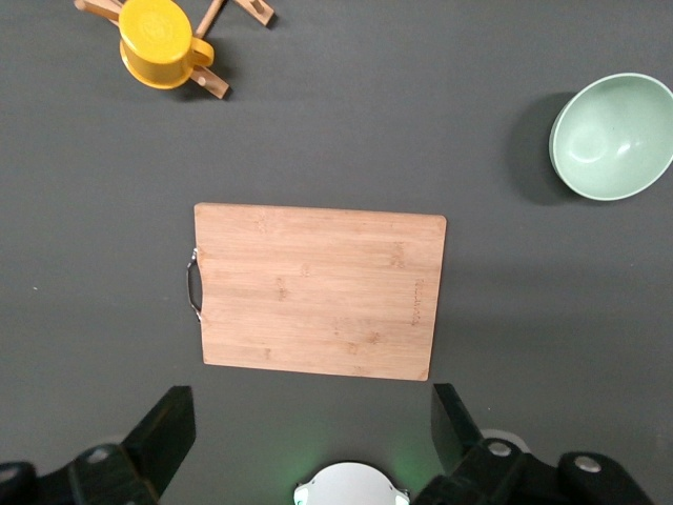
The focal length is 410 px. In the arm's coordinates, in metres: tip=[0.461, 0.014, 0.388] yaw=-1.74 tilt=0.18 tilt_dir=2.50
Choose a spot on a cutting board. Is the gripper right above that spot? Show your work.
Cutting board: pixel (313, 289)
Where the gripper would land: (355, 232)
Offset right in the image ~ -0.057 m
Offset up in the image ~ -0.080 m
Image right, in the arm's axes = (cos(yaw), sin(yaw)) = (cos(-1.74), sin(-1.74)) = (-0.168, -0.986)
Image up, in the arm's axes = (-sin(yaw), cos(yaw)) = (0.986, -0.168)
Move = offset right * image right + offset up * image up = -0.057 * (-0.168, -0.986) + (-0.080) * (0.986, -0.168) = (-0.069, 0.070) m
Target = tip + move = (0.461, 0.014) + (-0.069, 0.070) = (0.392, 0.084) m
Length of the move = sqrt((-0.069)**2 + 0.070**2) = 0.098 m
Lined up (within 0.02 m)? 0.098 >= 0.02, so no
